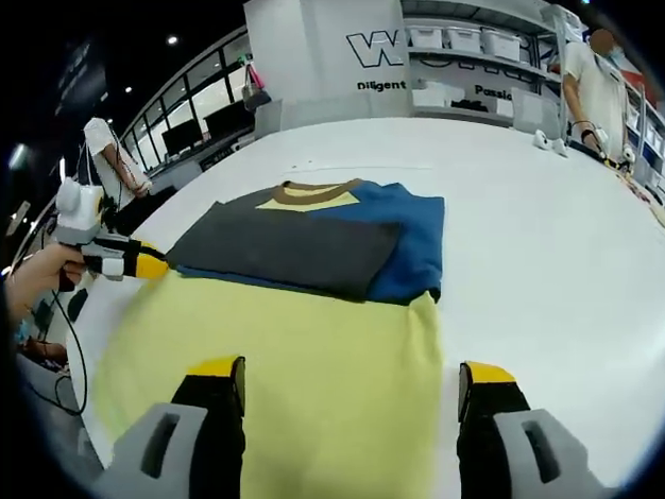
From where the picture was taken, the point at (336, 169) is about 0.38 m away.
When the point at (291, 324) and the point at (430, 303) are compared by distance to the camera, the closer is the point at (430, 303).
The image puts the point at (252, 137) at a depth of 2.12 m.
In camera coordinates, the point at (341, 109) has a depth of 0.92 m.
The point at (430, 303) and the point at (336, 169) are 0.31 m apart.
